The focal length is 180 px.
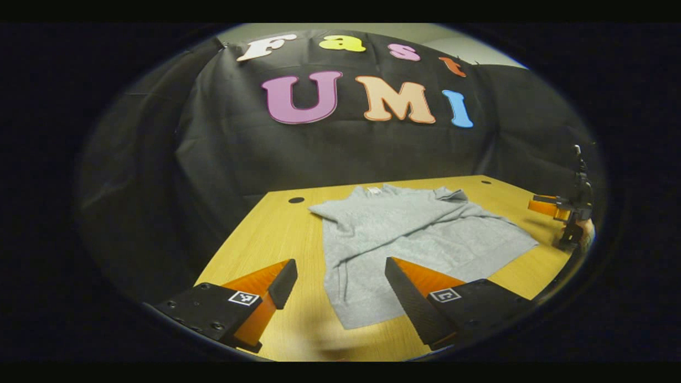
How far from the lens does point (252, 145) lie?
1.936ft

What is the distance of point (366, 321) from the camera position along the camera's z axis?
0.153m

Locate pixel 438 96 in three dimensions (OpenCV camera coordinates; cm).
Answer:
(45.0, -50.3, 61.6)

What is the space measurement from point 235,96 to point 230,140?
207mm

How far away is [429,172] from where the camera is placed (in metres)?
0.762

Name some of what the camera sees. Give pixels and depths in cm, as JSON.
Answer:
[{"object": "grey garment", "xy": [412, 237], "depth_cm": 31.2}, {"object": "wooden table", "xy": [274, 237], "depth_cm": 36.8}]

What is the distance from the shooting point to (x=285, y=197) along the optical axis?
0.600m

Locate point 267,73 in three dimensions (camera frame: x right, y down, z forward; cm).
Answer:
(-27.9, -51.6, 49.3)

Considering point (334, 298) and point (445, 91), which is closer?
point (334, 298)

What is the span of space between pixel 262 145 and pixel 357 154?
370mm

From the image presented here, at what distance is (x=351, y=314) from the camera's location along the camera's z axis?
16.6 centimetres

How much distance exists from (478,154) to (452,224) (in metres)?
0.689

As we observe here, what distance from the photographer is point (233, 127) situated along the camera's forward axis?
54.8cm

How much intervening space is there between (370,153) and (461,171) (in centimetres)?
52.5

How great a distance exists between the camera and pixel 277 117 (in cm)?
56.8

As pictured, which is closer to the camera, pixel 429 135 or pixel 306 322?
pixel 306 322

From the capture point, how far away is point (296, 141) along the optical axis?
24.31 inches

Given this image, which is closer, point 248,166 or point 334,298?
point 334,298
